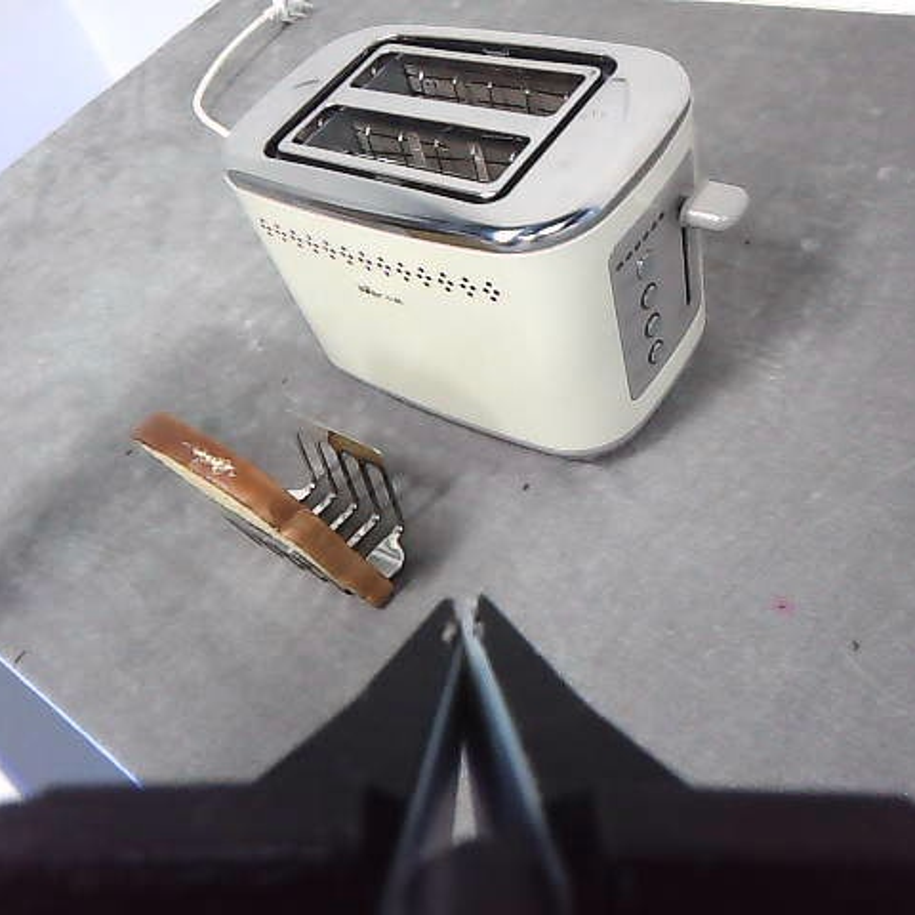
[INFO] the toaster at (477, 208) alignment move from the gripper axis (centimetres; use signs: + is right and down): [0.5, -3.6]
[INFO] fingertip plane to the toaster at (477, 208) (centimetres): 29.6
